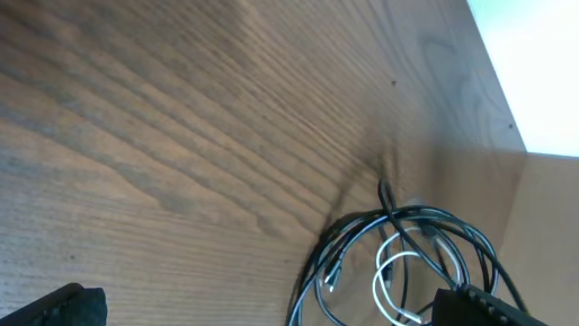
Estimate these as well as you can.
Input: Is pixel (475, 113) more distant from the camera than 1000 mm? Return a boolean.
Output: False
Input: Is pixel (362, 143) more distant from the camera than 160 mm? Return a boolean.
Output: True
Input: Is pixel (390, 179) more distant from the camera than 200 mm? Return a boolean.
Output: True
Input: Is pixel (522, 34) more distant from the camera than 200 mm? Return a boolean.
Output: True
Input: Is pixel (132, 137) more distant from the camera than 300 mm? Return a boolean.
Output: False
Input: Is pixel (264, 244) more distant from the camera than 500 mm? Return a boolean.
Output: False
